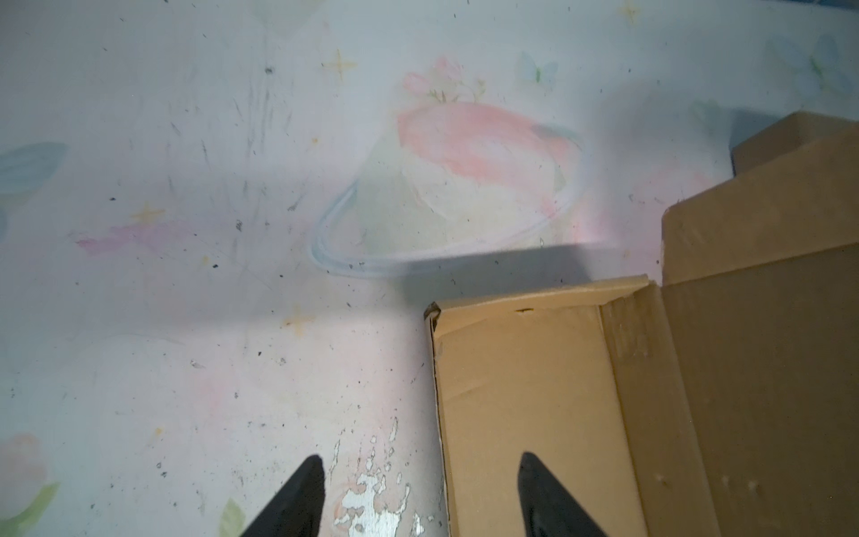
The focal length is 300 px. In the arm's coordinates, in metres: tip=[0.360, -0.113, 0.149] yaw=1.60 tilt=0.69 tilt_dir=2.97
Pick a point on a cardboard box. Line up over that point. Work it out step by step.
Cardboard box: at (678, 394)
Going straight down, the gripper lands at: (385, 405)
Gap right in the image ≈ 0.205 m
Gap up in the image ≈ 0.007 m
Image right, in the arm's axes = (cos(yaw), sin(yaw)) = (cos(1.60), sin(1.60)) = (-0.029, 1.000)
Image up, in the arm's axes = (-sin(yaw), cos(yaw)) = (-1.000, -0.029)
Move = gap right × image right + gap up × image up = 0.205 × (-0.029, 1.000) + 0.007 × (-1.000, -0.029) = (-0.013, 0.205) m
Goal = tip + move = (0.360, -0.113) + (-0.013, 0.205) = (0.347, 0.092) m
Length of the move = √((-0.013)² + 0.205²) = 0.205 m
Already lined up (within 0.02 m)? 0.205 ≥ 0.02, so no
